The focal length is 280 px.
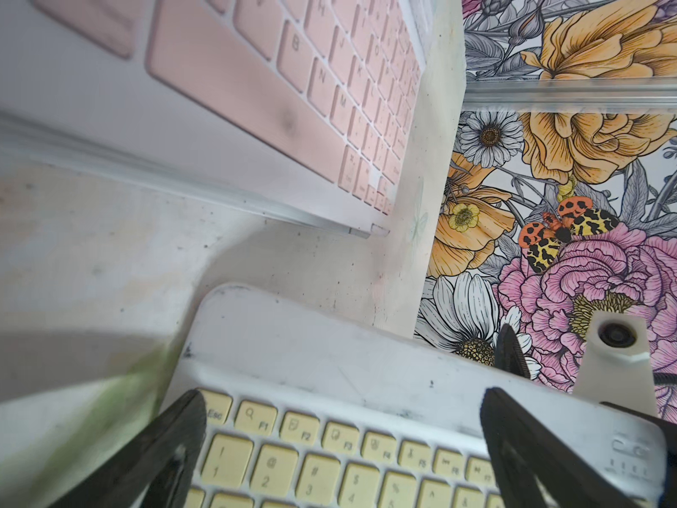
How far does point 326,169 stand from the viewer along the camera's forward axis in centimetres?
11.4

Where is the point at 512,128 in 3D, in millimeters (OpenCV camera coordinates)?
(356, -242, 564)

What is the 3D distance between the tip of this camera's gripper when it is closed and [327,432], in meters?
0.022

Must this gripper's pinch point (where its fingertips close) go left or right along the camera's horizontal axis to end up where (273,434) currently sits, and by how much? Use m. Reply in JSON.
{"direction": "left", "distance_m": 0.027}

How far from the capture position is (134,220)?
0.267ft

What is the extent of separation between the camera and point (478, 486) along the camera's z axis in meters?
0.126

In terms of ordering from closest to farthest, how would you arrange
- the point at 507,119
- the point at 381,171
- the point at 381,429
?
1. the point at 381,429
2. the point at 381,171
3. the point at 507,119

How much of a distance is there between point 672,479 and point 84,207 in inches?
11.75

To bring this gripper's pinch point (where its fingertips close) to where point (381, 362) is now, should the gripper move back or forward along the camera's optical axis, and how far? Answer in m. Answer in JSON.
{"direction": "forward", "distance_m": 0.021}

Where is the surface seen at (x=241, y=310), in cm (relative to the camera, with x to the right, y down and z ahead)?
(-3.5, 1.9, 10.5)

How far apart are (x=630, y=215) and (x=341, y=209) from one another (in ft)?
2.030

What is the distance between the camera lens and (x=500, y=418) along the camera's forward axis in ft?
0.283

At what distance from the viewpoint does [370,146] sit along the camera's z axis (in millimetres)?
147

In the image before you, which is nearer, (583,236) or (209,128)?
(209,128)

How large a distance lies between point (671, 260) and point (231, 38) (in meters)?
0.700

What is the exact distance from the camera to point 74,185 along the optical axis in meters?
0.069

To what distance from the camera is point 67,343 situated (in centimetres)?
7.5

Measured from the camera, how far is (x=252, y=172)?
0.080m

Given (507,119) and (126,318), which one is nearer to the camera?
(126,318)

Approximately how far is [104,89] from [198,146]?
0.060 ft

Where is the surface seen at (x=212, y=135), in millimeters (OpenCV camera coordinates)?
(-29, -26, 67)

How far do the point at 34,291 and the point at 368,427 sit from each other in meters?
0.110

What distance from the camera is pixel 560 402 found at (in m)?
0.144

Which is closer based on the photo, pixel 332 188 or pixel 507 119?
pixel 332 188

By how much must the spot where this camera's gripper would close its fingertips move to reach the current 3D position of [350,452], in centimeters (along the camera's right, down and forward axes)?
(0.2, 2.5, 1.7)

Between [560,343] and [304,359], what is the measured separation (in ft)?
1.976

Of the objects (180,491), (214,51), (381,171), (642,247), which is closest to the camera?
(214,51)
